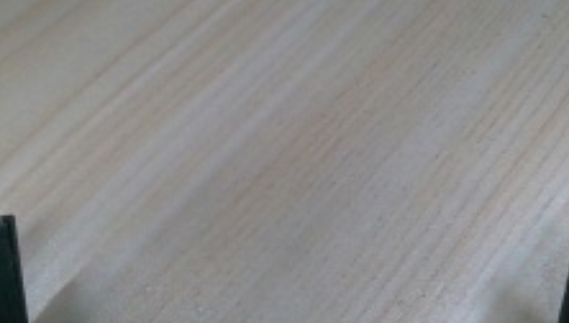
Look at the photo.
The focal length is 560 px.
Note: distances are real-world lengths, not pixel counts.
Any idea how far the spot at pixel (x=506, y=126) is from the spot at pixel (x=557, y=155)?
12 mm
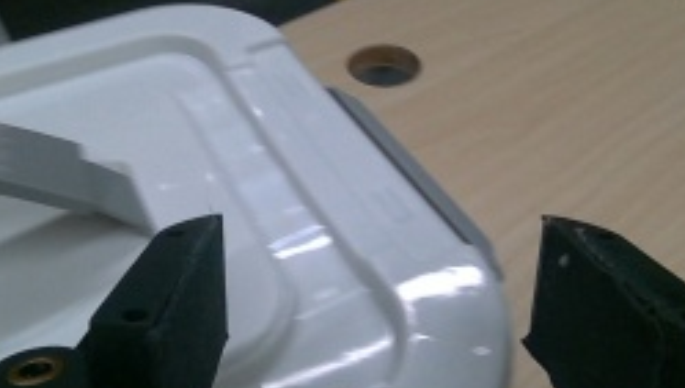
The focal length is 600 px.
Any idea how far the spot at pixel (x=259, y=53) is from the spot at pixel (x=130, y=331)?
133 mm
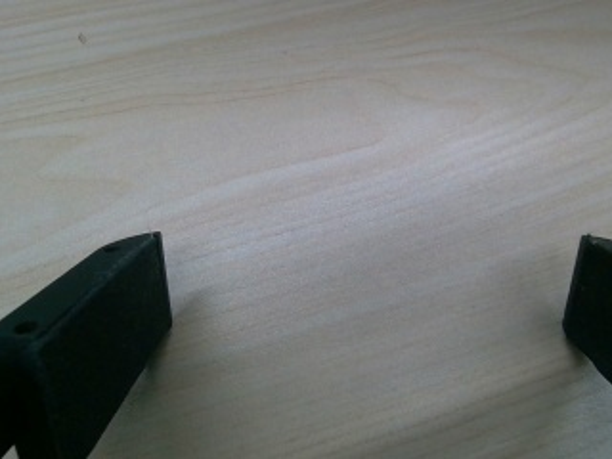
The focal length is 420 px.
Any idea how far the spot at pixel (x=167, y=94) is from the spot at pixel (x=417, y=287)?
98 mm
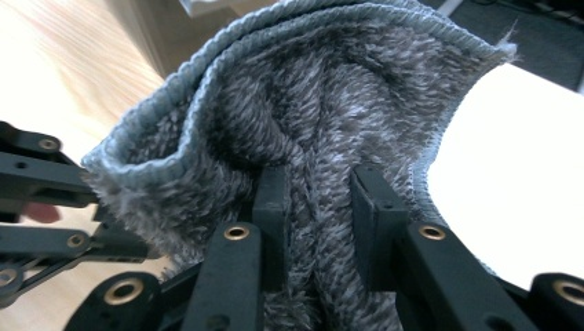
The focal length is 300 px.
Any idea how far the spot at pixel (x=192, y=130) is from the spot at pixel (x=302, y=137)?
39 mm
